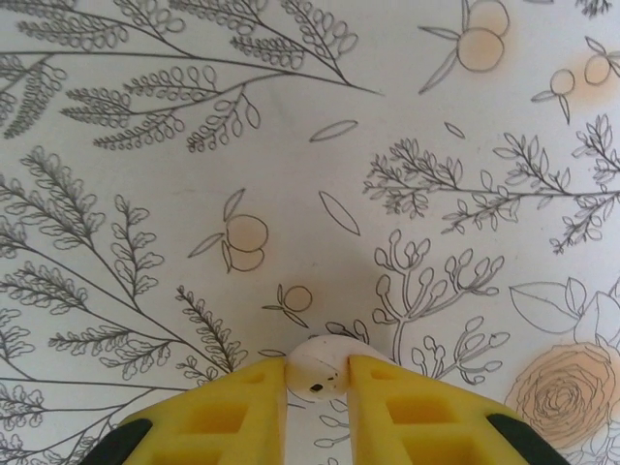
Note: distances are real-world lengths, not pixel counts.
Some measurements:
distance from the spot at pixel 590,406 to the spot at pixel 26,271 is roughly 15.9 centimetres
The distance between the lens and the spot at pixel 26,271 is 8.1 centimetres.
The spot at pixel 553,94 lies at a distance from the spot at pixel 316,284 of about 7.2 centimetres.
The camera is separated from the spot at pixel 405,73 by 8.2 centimetres.
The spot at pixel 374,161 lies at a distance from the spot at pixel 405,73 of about 2.0 centimetres.
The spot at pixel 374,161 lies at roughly 8.6 centimetres from the camera.
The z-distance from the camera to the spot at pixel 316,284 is 9.2 centimetres.
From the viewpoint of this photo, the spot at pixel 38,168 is 7.6 centimetres away.
